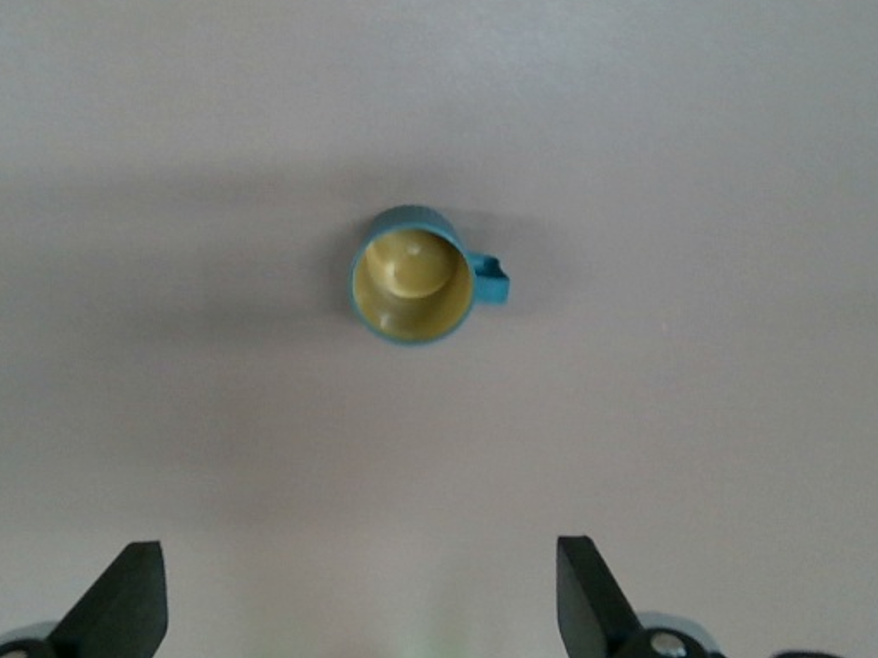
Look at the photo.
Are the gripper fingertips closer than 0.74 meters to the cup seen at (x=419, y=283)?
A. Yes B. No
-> A.
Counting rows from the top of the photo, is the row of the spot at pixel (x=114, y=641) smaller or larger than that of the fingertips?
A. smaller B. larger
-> B.
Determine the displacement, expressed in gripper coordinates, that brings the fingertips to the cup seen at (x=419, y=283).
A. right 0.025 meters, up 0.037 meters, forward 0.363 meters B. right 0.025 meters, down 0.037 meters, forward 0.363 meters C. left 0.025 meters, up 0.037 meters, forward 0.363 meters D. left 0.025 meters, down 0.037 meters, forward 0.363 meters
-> A.
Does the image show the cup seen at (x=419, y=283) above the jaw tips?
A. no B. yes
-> B.
